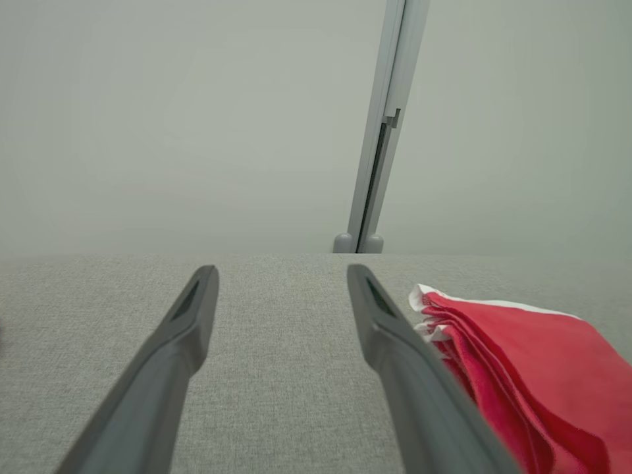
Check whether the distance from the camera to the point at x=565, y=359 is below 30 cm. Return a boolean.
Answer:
True
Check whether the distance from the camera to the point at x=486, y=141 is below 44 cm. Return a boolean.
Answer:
False
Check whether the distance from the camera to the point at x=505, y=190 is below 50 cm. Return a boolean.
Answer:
False
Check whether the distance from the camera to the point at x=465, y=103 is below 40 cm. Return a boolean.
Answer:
False
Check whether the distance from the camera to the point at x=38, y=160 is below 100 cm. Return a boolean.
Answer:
True
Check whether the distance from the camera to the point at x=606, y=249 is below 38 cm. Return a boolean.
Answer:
False
